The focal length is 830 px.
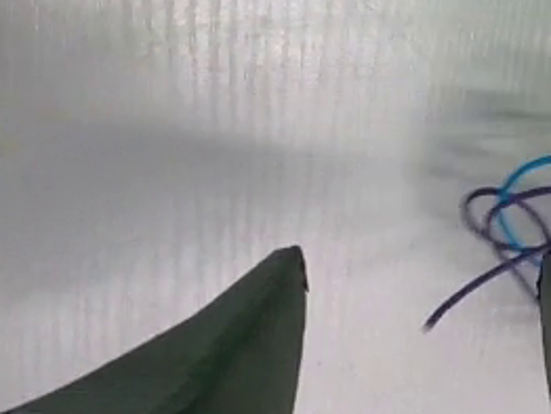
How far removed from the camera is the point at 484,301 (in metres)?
0.226

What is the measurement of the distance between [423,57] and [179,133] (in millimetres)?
62

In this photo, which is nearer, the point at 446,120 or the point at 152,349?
the point at 152,349

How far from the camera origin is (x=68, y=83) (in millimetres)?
176

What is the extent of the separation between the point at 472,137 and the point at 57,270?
0.341 feet

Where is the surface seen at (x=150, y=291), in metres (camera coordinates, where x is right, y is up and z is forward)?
(-0.027, -0.019, 0.193)

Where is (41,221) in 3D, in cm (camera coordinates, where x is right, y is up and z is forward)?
(-4.7, -0.3, 18.1)

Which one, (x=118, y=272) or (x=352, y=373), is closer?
(x=118, y=272)

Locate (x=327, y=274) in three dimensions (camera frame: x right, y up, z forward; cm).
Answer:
(1.3, -1.7, 20.7)

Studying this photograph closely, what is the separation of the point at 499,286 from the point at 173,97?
0.345ft

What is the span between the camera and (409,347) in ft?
0.726

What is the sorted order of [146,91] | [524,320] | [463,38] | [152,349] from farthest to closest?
[524,320], [463,38], [146,91], [152,349]

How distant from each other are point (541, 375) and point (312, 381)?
2.95 inches

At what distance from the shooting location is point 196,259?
0.638ft

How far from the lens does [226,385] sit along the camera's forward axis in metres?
0.094

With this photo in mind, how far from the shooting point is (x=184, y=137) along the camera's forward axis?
0.186 metres

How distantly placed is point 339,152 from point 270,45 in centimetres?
3.1

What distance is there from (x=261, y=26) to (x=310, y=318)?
7.3 cm

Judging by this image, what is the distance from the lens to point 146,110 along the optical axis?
18.2cm

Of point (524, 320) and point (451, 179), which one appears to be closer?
point (451, 179)

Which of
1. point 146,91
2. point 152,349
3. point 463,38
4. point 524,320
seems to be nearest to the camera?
point 152,349

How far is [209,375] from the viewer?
0.301 ft

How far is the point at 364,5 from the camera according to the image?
19.1 cm
